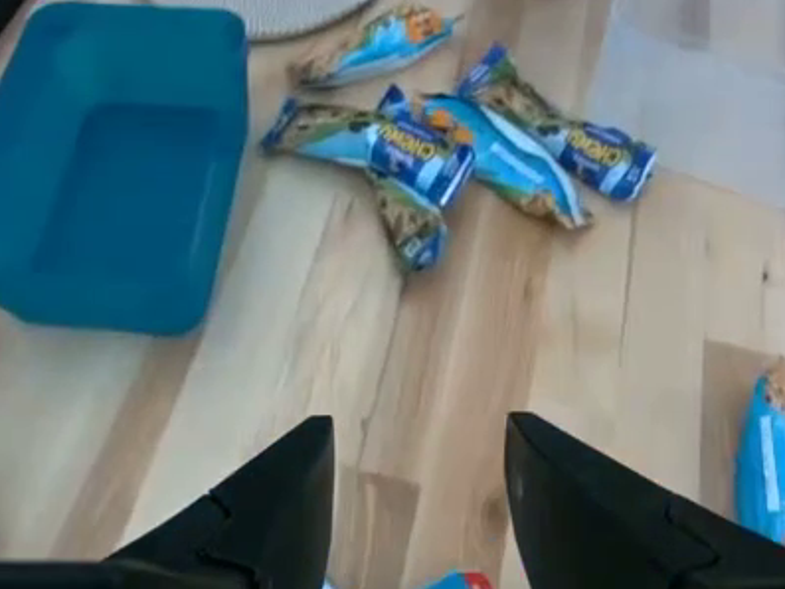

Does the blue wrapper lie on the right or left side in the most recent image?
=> Right
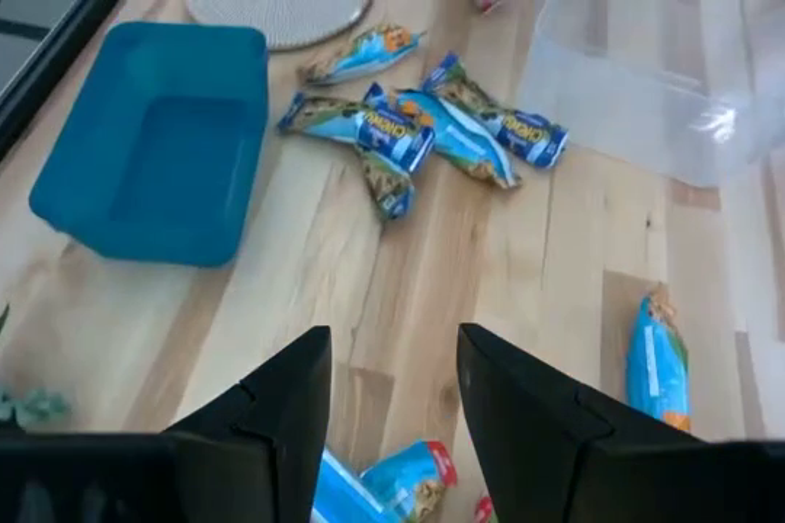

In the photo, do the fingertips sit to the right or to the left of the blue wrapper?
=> Left
